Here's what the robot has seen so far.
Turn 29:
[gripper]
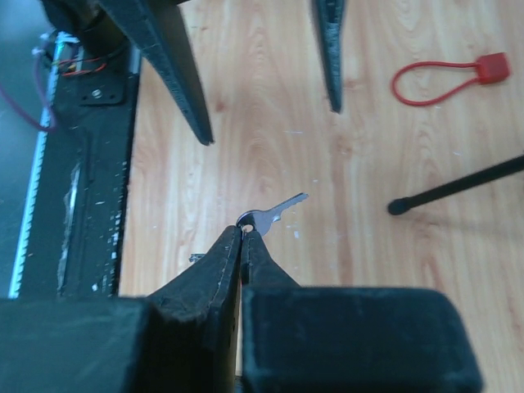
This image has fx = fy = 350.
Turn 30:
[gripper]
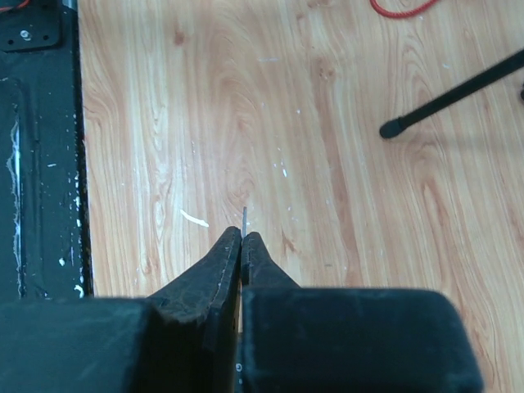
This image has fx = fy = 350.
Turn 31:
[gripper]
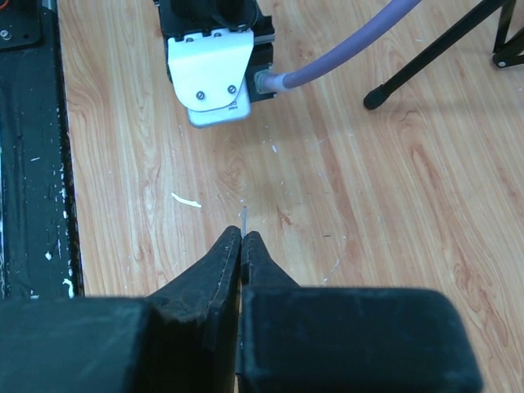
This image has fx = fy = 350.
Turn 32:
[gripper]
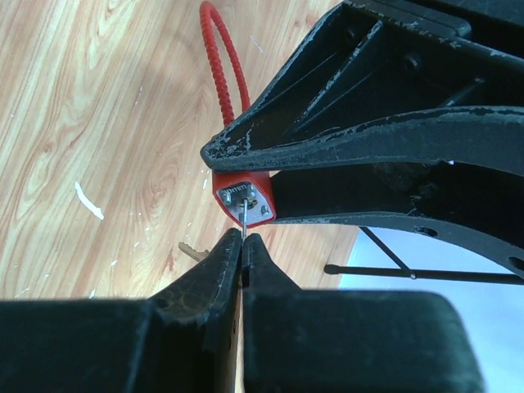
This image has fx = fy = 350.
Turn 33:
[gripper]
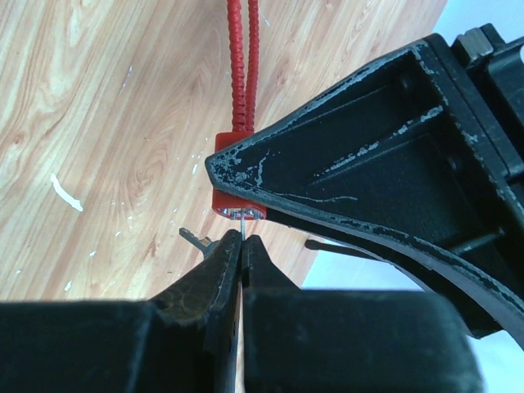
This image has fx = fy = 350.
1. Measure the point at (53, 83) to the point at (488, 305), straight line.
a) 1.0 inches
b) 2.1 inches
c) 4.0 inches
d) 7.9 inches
d)
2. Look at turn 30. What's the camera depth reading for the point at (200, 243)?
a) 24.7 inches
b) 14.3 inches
b)
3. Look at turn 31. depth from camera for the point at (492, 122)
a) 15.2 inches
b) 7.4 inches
a)
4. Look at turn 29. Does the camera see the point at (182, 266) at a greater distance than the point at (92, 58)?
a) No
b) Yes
a)
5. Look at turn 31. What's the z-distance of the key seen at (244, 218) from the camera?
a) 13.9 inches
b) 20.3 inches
a)
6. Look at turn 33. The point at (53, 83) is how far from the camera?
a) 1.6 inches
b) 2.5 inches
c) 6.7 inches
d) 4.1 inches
c)
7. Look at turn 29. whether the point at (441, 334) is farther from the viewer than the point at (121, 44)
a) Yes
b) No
b)
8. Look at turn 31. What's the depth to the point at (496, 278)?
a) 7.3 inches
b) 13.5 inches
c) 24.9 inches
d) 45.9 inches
b)
